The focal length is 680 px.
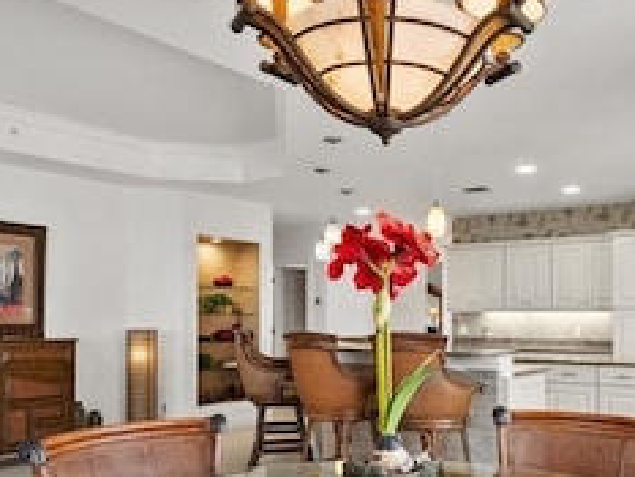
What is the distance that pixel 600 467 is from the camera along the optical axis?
7.09ft

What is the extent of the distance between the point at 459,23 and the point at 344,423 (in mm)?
2985

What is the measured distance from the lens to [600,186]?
21.7 feet

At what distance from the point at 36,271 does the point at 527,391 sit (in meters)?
4.64

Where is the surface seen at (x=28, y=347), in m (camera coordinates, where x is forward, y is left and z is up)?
(6.13, 2.35, -0.97)

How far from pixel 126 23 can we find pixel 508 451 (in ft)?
8.28

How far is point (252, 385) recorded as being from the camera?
5.27 metres

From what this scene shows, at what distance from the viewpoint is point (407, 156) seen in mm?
5616

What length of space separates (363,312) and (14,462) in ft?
16.7

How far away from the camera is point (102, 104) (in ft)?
19.4

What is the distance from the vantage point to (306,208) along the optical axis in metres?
8.90

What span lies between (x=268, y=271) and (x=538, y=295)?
11.3 feet

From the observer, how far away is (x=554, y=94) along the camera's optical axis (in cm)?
397

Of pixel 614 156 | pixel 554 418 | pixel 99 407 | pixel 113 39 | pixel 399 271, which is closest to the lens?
pixel 399 271

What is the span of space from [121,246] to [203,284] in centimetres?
175

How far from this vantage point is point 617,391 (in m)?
6.27

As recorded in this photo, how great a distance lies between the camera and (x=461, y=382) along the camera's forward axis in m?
3.98

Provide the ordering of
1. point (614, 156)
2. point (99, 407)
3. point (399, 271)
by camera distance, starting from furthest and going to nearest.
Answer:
point (99, 407) → point (614, 156) → point (399, 271)

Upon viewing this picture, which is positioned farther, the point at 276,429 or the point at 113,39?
the point at 276,429

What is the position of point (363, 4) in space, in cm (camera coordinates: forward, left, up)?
(179, -14, 57)

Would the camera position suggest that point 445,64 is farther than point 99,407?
No

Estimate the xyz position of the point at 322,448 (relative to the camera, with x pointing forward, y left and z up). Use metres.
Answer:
(5.09, -0.08, -1.63)

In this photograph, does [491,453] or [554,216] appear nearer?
[491,453]
